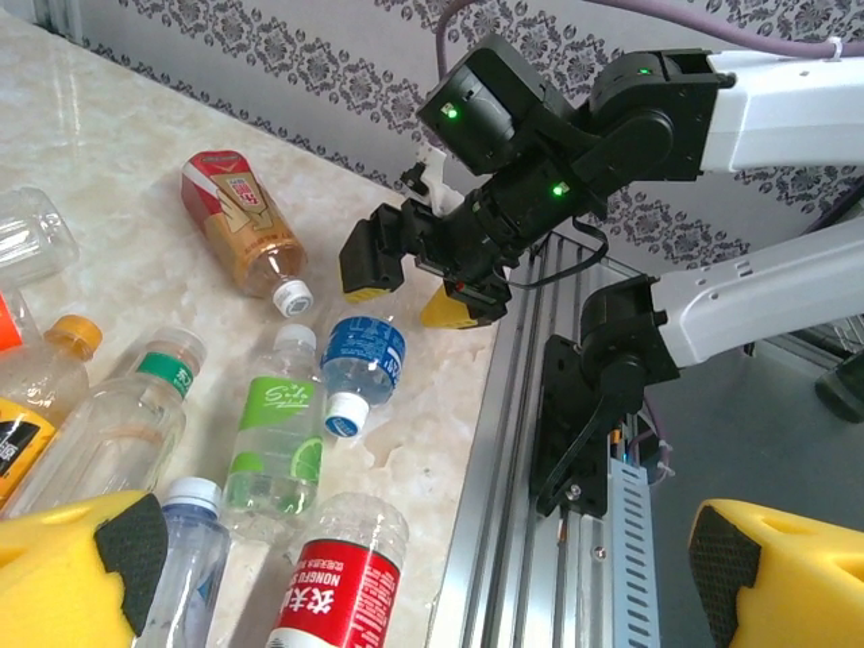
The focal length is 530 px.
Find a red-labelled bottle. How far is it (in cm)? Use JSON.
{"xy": [331, 581], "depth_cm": 29.0}
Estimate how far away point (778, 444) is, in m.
0.595
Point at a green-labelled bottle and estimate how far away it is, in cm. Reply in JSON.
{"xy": [277, 432], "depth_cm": 34.1}
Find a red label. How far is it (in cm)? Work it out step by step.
Pixel: (250, 230)
Opposite edges: (208, 239), (270, 199)
Span in the image = sqrt((270 - 208)**2 + (239 - 199)**2) = 74 px
Physical span ~ 6.6 cm
Distance = focal length * physical span / span in the image = 530 * 6.6 / 74 = 47.3 cm
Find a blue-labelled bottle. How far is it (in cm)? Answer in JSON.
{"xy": [362, 358], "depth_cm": 40.2}
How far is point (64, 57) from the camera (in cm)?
62.9
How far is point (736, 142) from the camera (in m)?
0.298
